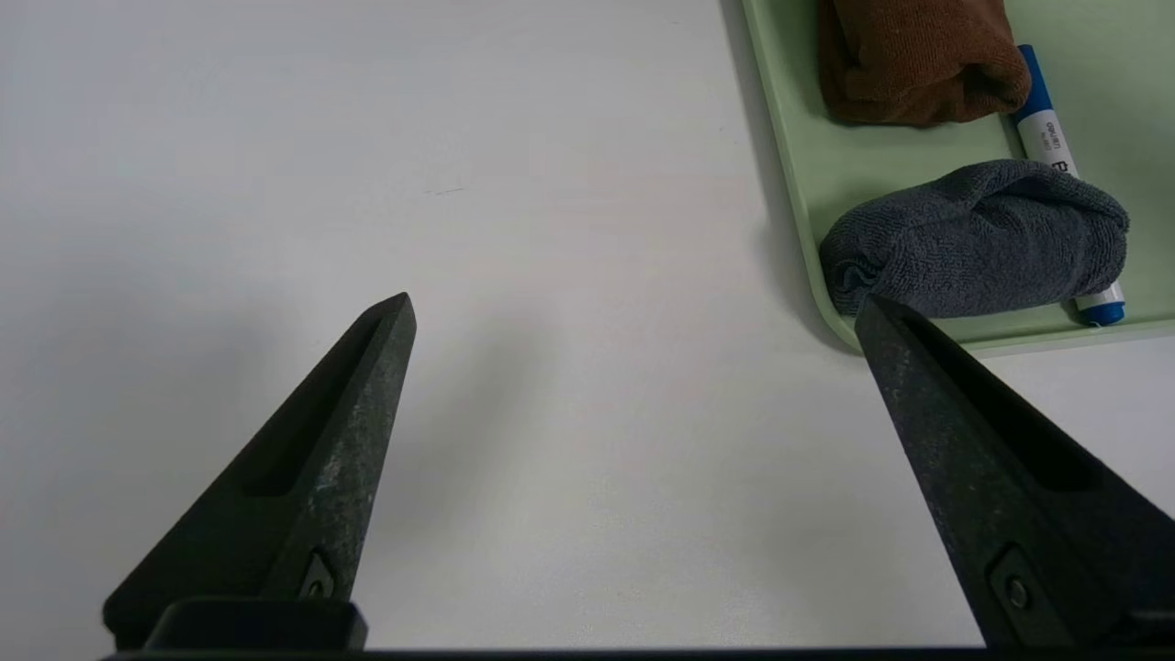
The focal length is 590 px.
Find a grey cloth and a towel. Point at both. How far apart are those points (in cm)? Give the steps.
Grey cloth: at (978, 240), depth ~ 22.3 cm
Towel: at (918, 59), depth ~ 24.4 cm
Difference in the image plane ~ 7.9 cm
Depth difference = 24.4 - 22.3 = 2.1 cm
Total distance = sqrt(difference in the image plane**2 + depth difference**2) = sqrt(7.9**2 + 2.1**2) = 8.2 cm
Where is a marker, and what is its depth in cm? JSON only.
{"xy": [1046, 129], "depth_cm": 28.8}
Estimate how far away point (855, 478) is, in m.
0.245
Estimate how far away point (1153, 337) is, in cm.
28.4
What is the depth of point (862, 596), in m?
0.233
